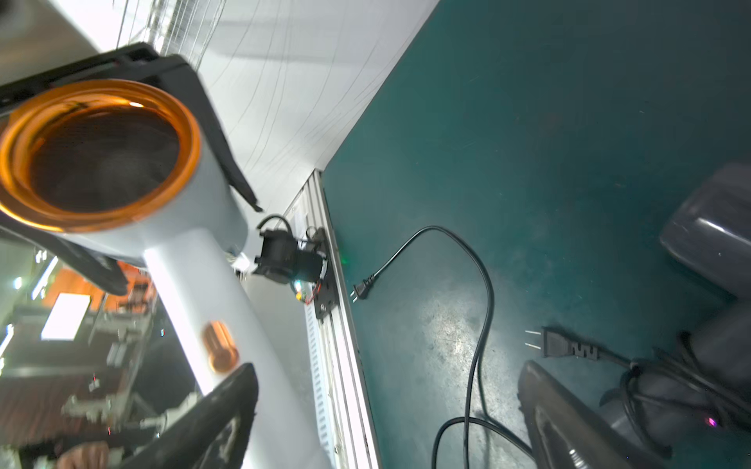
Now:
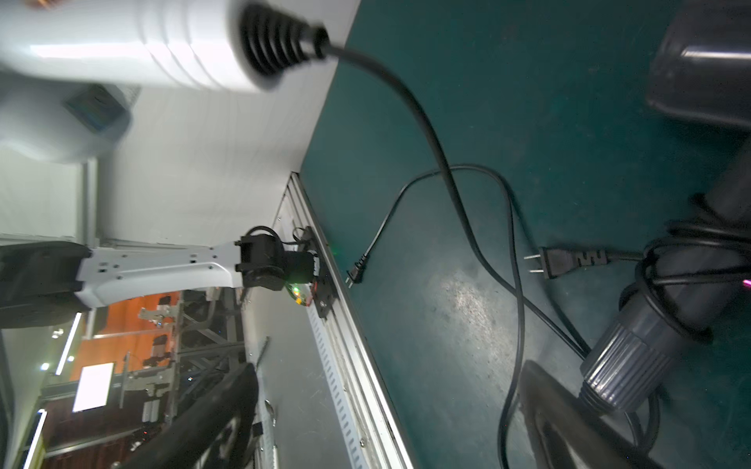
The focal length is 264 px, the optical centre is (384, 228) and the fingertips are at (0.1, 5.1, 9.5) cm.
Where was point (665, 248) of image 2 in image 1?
[649, 369]
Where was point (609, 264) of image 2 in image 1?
[598, 360]
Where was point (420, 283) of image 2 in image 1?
[423, 319]
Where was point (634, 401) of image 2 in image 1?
out of view
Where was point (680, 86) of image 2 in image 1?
[690, 241]
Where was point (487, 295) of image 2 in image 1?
[484, 351]
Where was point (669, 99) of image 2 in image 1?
[679, 247]
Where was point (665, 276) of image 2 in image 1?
[644, 394]
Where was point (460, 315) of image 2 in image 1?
[455, 361]
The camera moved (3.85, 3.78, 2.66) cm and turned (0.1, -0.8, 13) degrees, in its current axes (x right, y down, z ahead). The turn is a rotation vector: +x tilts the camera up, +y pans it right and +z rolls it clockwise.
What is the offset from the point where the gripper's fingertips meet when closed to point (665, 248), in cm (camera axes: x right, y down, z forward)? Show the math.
In image 1: (649, 369)
Lens distortion: small, but non-square pixels can throw off triangulation
Depth by eye ≈ 16.0 cm
Right of the camera = (x - centre x) * depth / focal length = (665 - 384) * 16.0 / 264 = 17.0 cm
Down from the camera = (y - centre y) * depth / focal length = (248 - 228) * 16.0 / 264 = 1.2 cm
Offset = (right, down, depth) - fingertips = (17.0, 1.2, 16.0) - (0.1, 5.1, 9.5) = (16.9, -3.9, 6.5) cm
Between the fingers? no
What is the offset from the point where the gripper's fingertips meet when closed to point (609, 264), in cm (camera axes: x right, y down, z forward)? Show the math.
In image 1: (598, 360)
Lens distortion: small, but non-square pixels can throw off triangulation
Depth by eye ≈ 20.5 cm
Right of the camera ≈ 17.4 cm
Down from the camera ≈ 2.6 cm
Offset = (right, down, depth) - fingertips = (17.4, 2.6, 20.5) - (0.1, 5.1, 9.5) = (17.3, -2.5, 11.0) cm
Between the fingers? no
